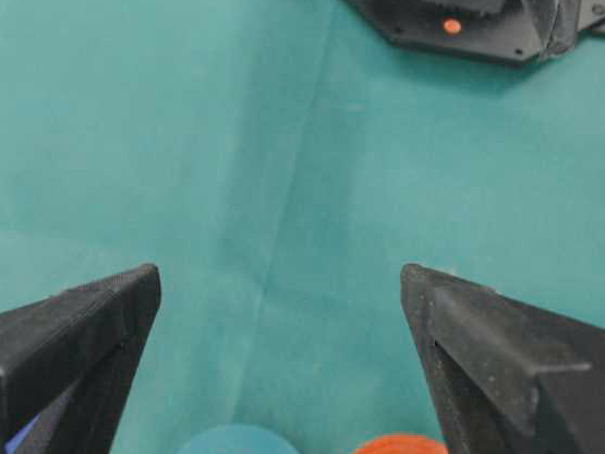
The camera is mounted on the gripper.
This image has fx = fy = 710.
Compute the depth of the point at column 136, row 314 in camera coordinates. Around 0.139 m.
Tell me the distance from the viewpoint to the point at column 105, row 339. About 0.122 m from the camera.
Give the depth of the point at column 184, row 266 relative to the camera. Somewhere near 0.356 m.
Along the optical axis, what's the offset from the point at column 471, row 426 to the point at column 459, row 98? 0.309 m farther.
For this photo, is the point at column 27, row 245 or the point at column 109, row 52 closer to the camera? The point at column 27, row 245 sits closer.
